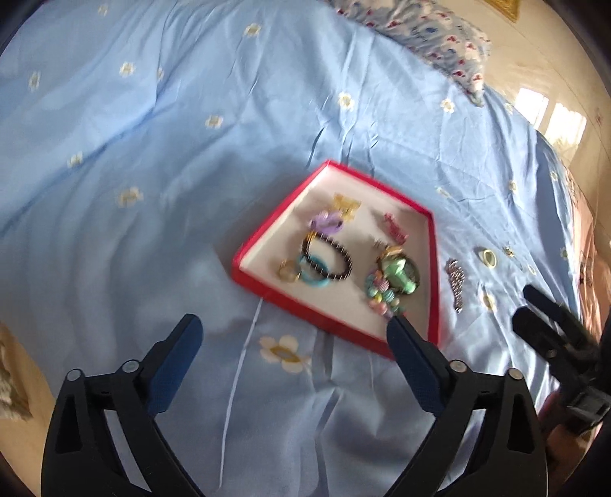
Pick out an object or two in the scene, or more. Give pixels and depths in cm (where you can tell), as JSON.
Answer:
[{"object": "gold ring", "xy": [288, 269]}, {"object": "green scrunchie", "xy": [401, 273], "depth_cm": 24.5}, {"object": "patterned pillow", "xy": [420, 34]}, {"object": "yellow ring", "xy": [488, 256]}, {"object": "teal hair tie", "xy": [314, 281]}, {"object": "silver chain", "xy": [456, 278]}]

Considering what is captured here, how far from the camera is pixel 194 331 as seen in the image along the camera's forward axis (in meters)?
0.09

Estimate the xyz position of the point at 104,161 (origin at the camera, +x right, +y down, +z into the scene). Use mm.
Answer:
(-400, -187, 345)

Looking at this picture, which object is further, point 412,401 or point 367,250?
point 367,250

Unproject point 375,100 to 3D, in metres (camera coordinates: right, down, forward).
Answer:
(0.210, -0.390, 0.496)

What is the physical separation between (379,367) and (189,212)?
0.29 meters

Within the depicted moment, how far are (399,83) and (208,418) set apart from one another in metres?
0.75

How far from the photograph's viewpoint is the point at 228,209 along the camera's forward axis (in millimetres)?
296

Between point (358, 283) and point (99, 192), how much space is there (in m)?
0.42

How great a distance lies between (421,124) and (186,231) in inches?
24.59

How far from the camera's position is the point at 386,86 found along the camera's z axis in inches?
18.90

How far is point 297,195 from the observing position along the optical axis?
308 millimetres

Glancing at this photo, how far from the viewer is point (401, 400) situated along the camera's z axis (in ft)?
0.54

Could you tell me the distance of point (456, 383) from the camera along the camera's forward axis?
0.173ft

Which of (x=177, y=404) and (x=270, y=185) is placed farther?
(x=270, y=185)

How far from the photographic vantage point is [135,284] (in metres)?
0.20

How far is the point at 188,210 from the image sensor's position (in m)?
0.30

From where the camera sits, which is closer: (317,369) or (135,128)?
(317,369)
